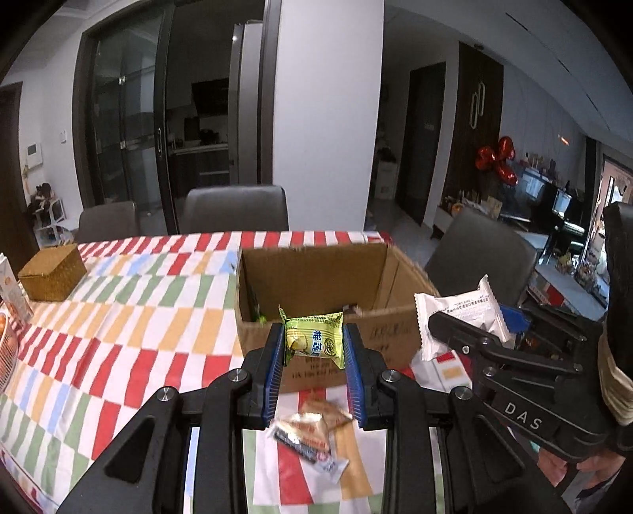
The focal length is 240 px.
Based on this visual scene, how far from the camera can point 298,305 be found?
0.40 m

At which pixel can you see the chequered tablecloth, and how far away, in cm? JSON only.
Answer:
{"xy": [139, 316], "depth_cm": 39.1}

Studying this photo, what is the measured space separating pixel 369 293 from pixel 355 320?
196 mm

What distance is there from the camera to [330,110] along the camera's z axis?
1.15 metres

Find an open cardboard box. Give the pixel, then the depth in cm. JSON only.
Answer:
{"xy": [313, 273], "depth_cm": 37.0}

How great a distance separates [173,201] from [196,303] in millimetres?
1389

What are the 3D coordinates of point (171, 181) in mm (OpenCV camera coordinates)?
(-983, -606, 1405)

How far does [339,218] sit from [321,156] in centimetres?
41.5

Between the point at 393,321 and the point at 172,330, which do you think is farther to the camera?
the point at 172,330

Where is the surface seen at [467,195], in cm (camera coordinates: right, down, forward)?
(166.6, -79.4, 216.3)

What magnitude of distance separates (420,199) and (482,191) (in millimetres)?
840

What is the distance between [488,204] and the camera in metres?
2.11

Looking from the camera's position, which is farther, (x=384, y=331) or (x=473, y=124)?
(x=473, y=124)

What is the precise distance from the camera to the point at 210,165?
2991mm

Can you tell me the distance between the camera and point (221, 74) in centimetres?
235.8

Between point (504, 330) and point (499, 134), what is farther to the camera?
point (499, 134)

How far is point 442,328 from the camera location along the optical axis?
0.14 metres

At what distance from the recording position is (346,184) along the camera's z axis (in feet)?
4.64

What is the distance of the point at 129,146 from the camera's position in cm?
116.3
